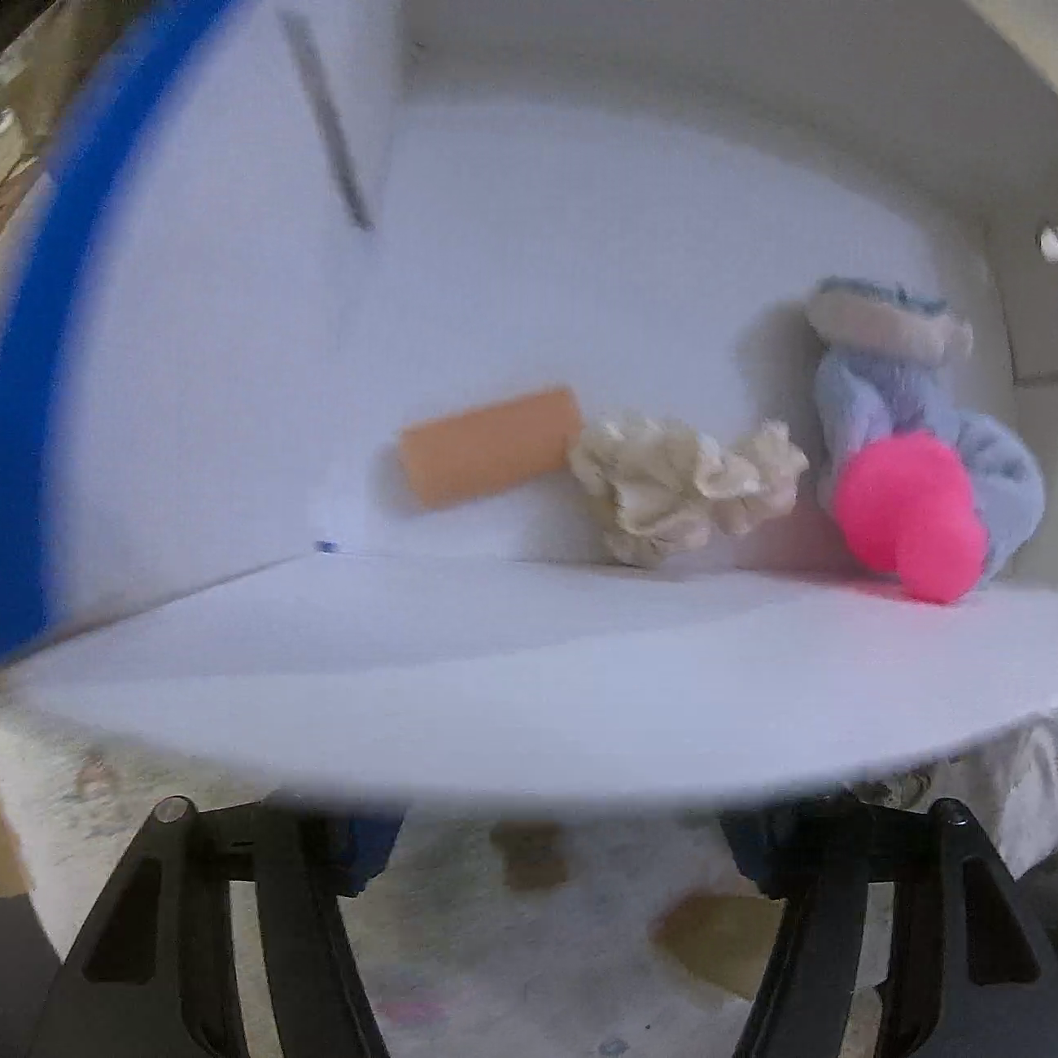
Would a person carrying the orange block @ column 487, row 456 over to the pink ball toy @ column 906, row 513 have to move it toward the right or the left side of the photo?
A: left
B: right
B: right
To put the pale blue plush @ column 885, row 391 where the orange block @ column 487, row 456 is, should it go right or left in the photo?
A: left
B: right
A: left
